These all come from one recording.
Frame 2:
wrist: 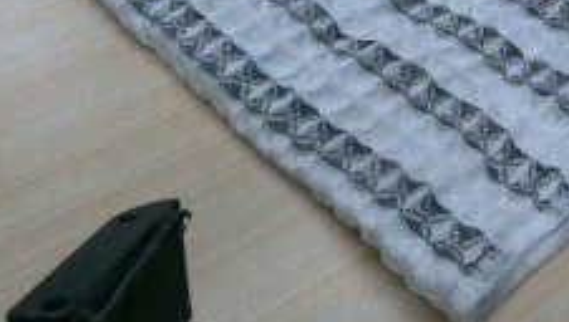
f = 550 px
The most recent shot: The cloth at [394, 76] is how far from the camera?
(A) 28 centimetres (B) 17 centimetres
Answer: (B) 17 centimetres
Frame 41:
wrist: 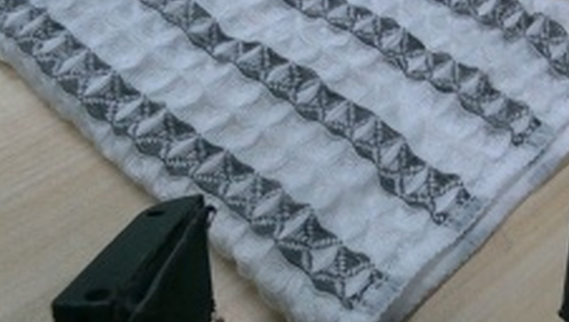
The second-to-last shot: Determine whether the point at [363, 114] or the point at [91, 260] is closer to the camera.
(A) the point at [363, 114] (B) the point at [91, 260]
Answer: (B) the point at [91, 260]
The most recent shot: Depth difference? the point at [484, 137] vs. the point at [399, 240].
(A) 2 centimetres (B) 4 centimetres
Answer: (A) 2 centimetres
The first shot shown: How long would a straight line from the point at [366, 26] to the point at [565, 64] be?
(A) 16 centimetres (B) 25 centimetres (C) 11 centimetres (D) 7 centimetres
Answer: (D) 7 centimetres
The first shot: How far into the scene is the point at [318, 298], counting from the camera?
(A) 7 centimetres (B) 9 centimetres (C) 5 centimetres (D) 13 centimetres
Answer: (D) 13 centimetres
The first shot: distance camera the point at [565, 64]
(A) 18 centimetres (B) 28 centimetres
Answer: (A) 18 centimetres
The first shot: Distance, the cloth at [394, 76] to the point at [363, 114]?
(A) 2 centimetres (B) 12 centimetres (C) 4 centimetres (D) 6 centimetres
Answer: (A) 2 centimetres
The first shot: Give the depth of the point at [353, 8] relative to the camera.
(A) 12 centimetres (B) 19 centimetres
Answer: (B) 19 centimetres
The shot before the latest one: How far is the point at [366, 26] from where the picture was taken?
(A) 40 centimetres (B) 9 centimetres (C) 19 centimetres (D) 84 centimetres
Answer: (C) 19 centimetres
